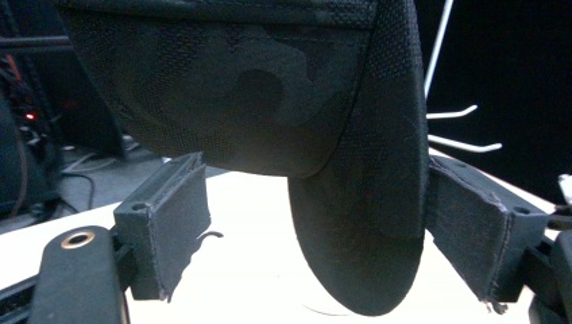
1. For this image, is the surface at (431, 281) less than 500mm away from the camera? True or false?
true
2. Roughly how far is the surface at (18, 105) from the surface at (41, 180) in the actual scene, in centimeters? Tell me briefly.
The vector from the surface at (18, 105) to the surface at (41, 180) has a length of 54.0cm.
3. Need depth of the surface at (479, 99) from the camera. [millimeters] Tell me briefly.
The surface at (479, 99) lies at roughly 688mm from the camera.
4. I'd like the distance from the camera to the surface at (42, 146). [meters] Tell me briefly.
The camera is separated from the surface at (42, 146) by 1.505m.
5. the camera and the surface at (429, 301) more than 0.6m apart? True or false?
false
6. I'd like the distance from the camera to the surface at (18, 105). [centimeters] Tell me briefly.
The surface at (18, 105) has a depth from the camera of 149.1cm.
